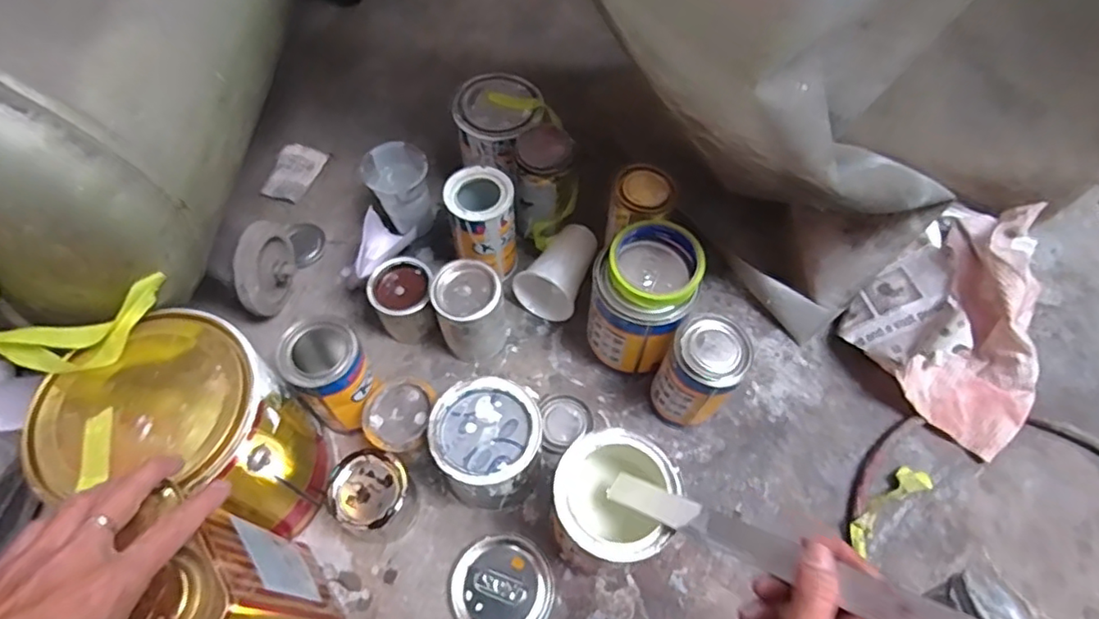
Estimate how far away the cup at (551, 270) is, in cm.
71.5
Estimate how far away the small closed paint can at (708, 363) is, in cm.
61.4
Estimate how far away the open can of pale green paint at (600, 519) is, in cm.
54.6
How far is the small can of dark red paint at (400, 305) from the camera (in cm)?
68.8
